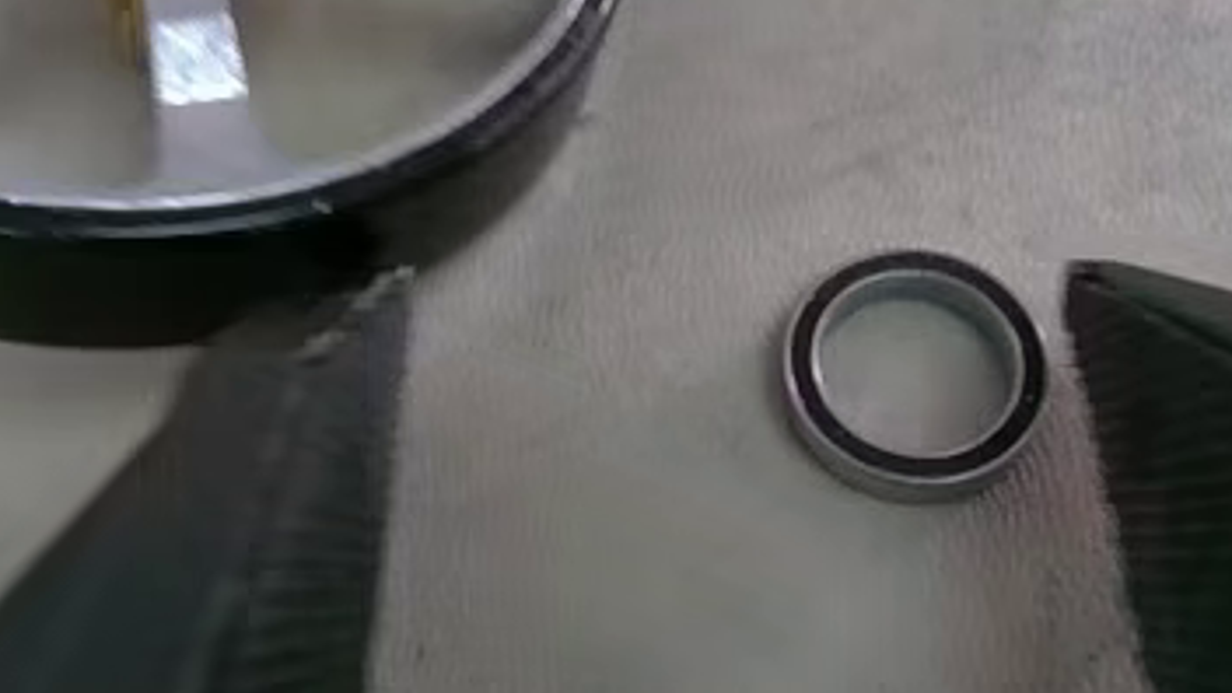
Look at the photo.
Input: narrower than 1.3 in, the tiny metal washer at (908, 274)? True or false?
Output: True
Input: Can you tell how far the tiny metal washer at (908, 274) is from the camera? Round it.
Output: 5 in
